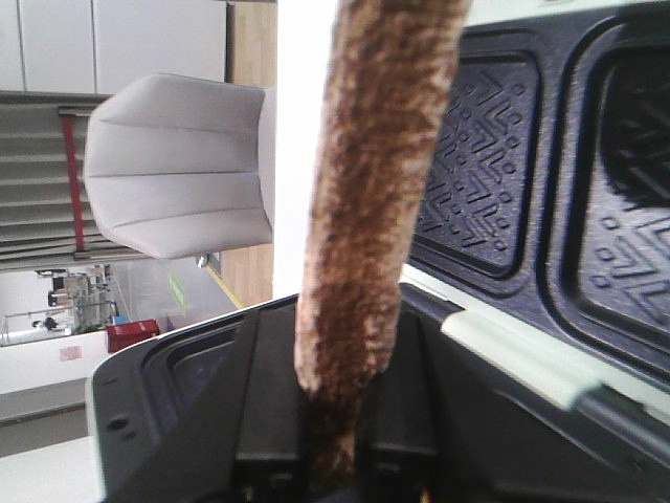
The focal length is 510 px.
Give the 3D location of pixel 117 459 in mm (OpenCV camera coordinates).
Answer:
(-82, 87, 195)

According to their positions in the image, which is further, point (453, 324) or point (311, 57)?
point (311, 57)

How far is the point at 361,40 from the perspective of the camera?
0.068 m

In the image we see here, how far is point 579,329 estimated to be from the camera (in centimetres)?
21.9

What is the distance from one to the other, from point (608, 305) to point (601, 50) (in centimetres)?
10.1

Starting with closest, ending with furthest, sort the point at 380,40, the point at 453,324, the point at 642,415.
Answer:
the point at 380,40 → the point at 642,415 → the point at 453,324

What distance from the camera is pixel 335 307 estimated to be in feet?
0.272

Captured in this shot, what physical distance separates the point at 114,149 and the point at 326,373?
4.738 feet

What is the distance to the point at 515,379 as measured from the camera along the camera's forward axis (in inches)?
8.77

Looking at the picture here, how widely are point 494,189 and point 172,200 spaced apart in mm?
1281

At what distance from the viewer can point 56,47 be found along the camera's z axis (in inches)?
100.50

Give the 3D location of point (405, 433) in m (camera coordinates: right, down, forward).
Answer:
(0.011, 0.032, 0.080)

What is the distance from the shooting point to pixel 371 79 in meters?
0.070

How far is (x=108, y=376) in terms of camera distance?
246 millimetres

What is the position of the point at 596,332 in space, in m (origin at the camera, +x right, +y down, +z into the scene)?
(0.107, 0.043, 0.213)

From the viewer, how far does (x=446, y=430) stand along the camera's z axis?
0.078m

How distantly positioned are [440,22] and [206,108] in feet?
4.569

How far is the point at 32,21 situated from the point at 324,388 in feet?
9.712

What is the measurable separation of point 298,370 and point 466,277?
20.3 cm

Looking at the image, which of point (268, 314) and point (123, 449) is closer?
point (268, 314)

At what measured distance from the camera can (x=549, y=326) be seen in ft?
0.760

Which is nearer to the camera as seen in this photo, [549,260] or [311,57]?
[549,260]

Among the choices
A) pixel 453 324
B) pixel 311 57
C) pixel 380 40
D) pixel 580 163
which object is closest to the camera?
pixel 380 40
